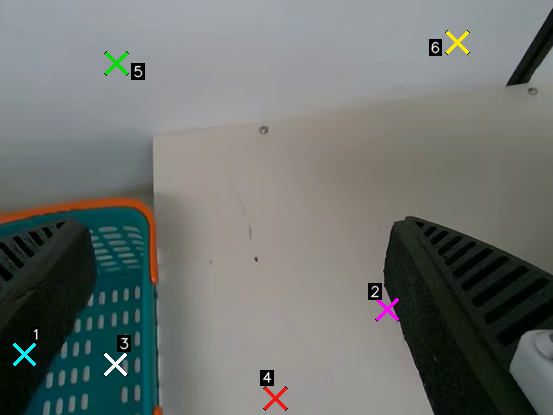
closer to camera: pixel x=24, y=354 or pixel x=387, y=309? pixel x=24, y=354
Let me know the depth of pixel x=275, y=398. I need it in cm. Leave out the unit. 43.7
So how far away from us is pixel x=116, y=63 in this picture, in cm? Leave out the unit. 49.1
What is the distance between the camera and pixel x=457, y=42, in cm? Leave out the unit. 55.8
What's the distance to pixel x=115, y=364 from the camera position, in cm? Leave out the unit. 59.2
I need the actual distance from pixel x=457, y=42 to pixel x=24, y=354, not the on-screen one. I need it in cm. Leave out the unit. 62.2
